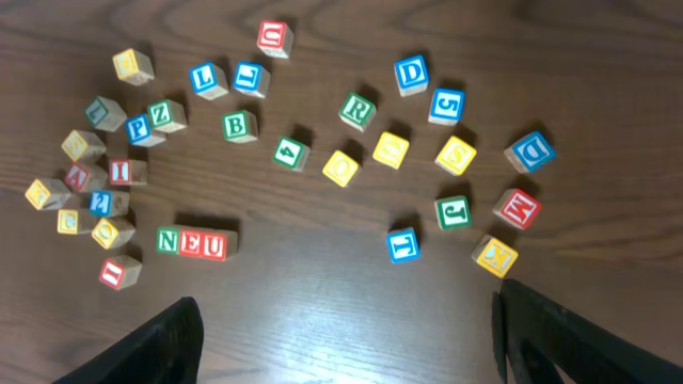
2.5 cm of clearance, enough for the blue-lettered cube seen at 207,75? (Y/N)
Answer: N.
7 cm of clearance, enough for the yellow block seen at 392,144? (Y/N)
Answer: Y.
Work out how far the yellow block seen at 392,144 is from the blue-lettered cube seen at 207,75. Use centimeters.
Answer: That's roughly 23.0 cm.
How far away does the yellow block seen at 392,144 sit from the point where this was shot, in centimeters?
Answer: Roughly 36.4 cm.
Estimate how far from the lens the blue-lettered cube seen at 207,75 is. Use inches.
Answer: That's 15.9 in.
